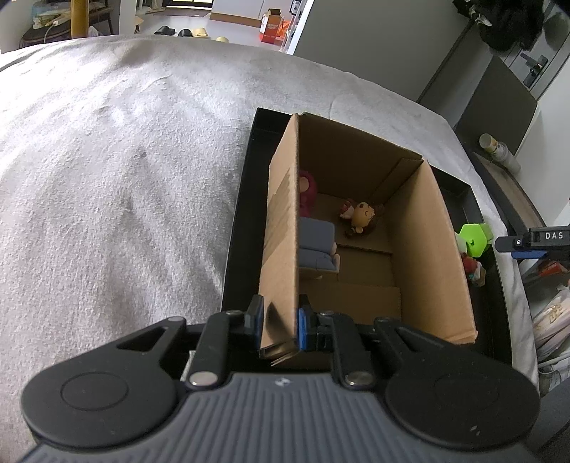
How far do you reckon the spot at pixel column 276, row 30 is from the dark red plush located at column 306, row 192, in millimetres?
2131 mm
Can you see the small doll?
yes
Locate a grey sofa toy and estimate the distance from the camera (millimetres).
column 317, row 246, 212 mm
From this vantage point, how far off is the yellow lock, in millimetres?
This image doesn't seem to have a yellow lock in it.
